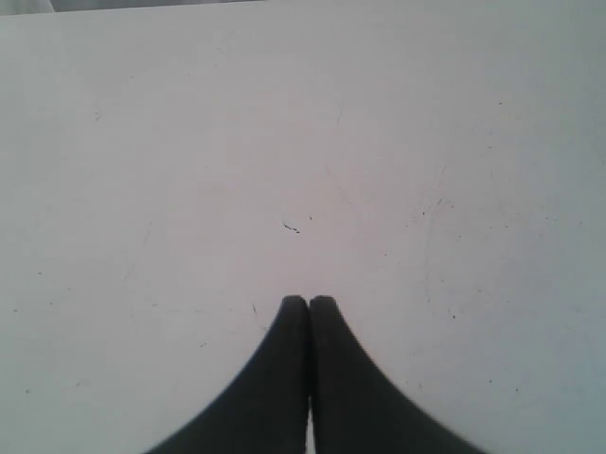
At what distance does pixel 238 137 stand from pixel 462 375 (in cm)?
26.7

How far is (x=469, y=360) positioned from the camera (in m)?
0.244

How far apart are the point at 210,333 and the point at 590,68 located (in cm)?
44.4

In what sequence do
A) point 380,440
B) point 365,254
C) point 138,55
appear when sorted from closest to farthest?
point 380,440, point 365,254, point 138,55

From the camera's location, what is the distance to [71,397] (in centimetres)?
24.7

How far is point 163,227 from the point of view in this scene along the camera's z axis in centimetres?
33.5

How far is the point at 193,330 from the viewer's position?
271 mm

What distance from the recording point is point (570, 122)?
0.400 meters

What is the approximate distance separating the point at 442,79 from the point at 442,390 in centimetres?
32.8

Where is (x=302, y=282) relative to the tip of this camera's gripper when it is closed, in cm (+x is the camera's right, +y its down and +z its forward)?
(-0.1, 1.6, 16.9)

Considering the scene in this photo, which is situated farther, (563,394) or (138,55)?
(138,55)

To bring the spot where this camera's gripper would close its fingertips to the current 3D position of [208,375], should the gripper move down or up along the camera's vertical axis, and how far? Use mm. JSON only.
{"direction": "down", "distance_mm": 59}

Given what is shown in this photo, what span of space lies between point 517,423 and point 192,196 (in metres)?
0.255

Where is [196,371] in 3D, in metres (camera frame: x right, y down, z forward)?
(-0.056, 0.089, 0.252)

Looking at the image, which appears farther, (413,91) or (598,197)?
(413,91)

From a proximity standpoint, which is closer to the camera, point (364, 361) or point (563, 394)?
point (364, 361)

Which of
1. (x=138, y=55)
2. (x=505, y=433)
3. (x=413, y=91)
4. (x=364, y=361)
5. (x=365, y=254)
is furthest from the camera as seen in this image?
(x=138, y=55)

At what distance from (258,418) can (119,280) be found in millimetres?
261

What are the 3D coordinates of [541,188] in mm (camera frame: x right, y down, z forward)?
(173, -12, 339)

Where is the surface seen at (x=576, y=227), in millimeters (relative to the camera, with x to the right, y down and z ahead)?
(181, 14, 310)

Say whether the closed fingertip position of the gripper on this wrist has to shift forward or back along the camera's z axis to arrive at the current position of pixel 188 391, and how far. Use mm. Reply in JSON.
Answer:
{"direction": "forward", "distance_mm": 125}

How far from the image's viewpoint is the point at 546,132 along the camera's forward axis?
15.39 inches

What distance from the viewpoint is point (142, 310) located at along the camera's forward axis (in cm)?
28.3

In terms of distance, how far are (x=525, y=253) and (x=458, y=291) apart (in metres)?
0.056

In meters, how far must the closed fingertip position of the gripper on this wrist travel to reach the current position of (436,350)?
0.155

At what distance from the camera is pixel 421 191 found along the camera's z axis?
0.345 meters

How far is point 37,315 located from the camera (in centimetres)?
28.7
